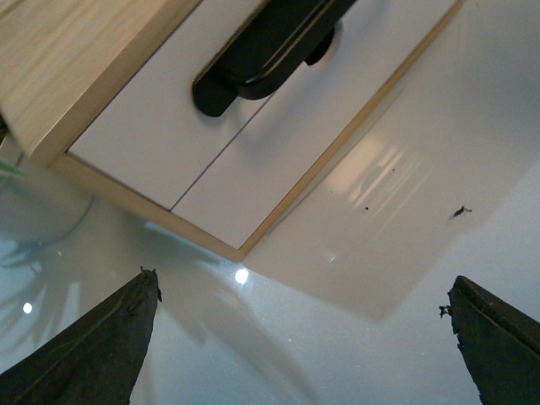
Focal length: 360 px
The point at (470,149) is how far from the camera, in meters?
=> The depth is 0.304 m.
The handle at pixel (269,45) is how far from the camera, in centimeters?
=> Roughly 19.9 cm from the viewpoint.
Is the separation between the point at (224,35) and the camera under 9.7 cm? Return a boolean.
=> False
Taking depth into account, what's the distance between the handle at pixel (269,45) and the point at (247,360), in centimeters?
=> Close to 24.9 cm.
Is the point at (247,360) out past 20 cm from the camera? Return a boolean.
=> True
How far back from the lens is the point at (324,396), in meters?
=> Somewhere near 0.270 m.
